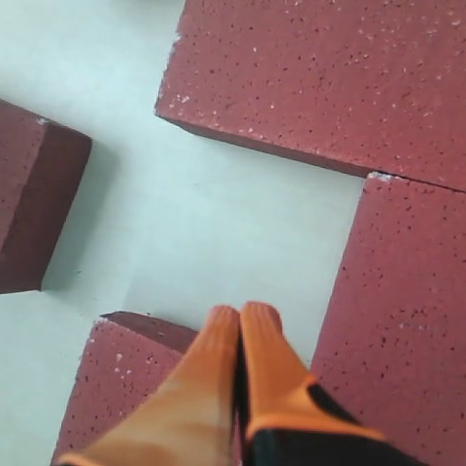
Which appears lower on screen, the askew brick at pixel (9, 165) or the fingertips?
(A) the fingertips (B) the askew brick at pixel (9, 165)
(A)
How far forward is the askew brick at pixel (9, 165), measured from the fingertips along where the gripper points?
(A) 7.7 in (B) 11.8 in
(A)
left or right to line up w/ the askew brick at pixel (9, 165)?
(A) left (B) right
(A)
